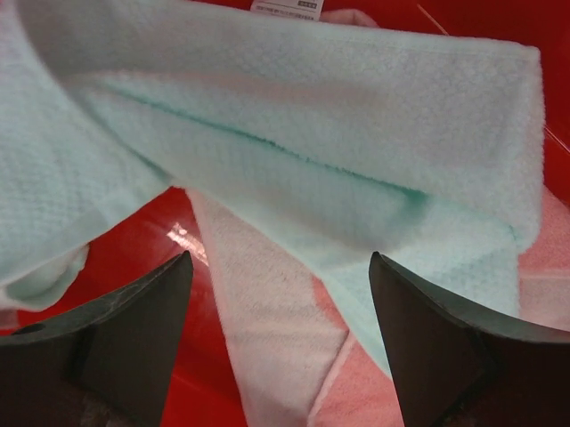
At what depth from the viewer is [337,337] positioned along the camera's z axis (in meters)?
0.207

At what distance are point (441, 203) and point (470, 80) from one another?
0.051 m

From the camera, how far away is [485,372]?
64mm

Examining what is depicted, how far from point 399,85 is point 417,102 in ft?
0.034

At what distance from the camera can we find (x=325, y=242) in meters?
0.164

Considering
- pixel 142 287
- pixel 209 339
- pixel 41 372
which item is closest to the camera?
pixel 41 372

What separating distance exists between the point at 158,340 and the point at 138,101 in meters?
0.092

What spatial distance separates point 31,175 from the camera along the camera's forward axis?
0.464 feet

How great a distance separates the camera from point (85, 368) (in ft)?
0.230

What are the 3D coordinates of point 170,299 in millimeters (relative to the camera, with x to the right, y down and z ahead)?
(-39, 30, 121)

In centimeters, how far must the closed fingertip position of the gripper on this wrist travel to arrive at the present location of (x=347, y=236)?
3.6

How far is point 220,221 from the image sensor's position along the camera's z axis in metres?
0.187

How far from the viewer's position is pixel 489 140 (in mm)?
140

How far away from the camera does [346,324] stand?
0.191m

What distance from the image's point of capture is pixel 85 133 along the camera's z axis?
0.140 metres

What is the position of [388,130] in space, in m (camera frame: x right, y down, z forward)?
(0.043, -0.034, 0.141)

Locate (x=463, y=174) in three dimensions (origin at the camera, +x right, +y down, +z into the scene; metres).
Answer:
(0.073, -0.016, 0.140)

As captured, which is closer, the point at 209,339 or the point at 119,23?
the point at 119,23

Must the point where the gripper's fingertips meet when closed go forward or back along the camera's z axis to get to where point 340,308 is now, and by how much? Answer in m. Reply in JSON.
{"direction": "forward", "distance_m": 0.038}

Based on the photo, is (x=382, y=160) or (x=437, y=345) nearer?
(x=437, y=345)

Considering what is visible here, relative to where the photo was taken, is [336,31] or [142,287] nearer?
[142,287]

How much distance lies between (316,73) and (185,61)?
56 mm

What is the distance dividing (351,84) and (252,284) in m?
0.117

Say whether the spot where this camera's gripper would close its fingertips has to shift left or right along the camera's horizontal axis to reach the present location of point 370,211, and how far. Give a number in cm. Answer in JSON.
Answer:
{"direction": "right", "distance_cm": 4.1}

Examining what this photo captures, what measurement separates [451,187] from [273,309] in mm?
116

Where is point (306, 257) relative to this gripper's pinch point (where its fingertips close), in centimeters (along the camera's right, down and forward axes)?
(1.4, 0.1, 2.5)

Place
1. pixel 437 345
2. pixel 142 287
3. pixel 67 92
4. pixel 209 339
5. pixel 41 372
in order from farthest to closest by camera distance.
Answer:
pixel 209 339 → pixel 67 92 → pixel 142 287 → pixel 437 345 → pixel 41 372
